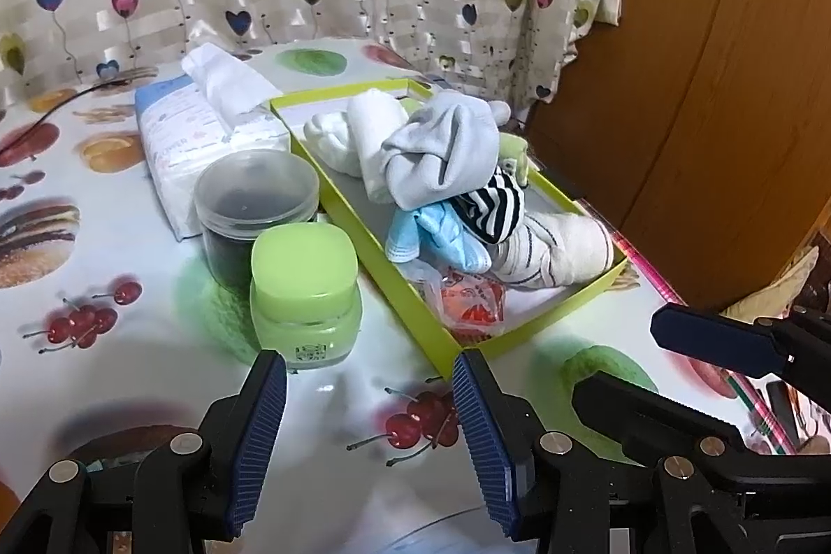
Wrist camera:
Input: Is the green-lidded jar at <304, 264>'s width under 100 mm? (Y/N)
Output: Y.
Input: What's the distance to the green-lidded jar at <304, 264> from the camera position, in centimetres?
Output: 18.7
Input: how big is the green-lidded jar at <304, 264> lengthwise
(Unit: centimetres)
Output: 7.0
